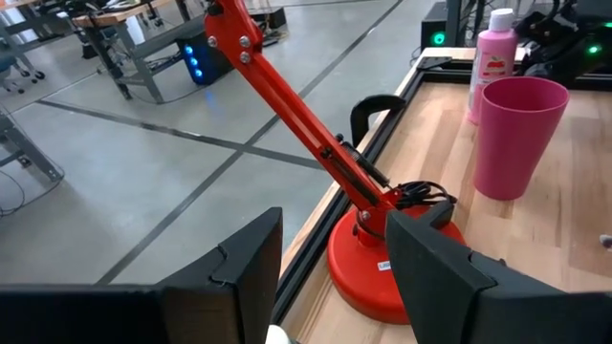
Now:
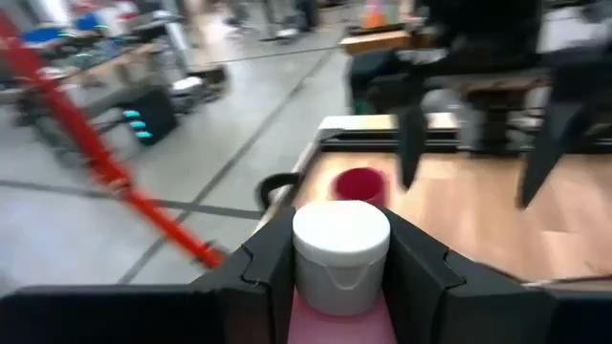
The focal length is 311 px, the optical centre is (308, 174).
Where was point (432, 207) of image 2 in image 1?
[583, 151]
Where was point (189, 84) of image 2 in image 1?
hidden
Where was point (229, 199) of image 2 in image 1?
[280, 143]
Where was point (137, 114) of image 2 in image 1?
[194, 51]
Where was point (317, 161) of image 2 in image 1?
[419, 90]
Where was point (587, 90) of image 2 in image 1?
moved
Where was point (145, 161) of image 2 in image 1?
[201, 100]
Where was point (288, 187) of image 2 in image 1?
[388, 112]
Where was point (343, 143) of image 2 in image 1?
[451, 72]
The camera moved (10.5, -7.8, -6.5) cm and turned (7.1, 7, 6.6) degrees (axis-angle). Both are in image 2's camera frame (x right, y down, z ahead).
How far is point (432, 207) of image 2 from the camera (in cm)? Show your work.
Match in image 1: (583, 151)
Lens distortion: small
Without the rotation = (583, 151) rotated by (-7.1, -7, -6.6) degrees = (518, 164)
Shift in x = 518 − 432 = 86 px
Pixels from centre = 518 − 308 = 210 px
Depth = (focal length × move right − pixels from centre × move ahead) ÷ shift = (311 × 10.5 − 210 × (-6.5)) ÷ 86 = (3265.5 − (-1365)) ÷ 86 = 4630.5 ÷ 86 = 53.8 cm
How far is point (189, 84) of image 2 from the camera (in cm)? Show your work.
Match in image 1: hidden, so can't triangulate
Depth ≈ 387.5 cm
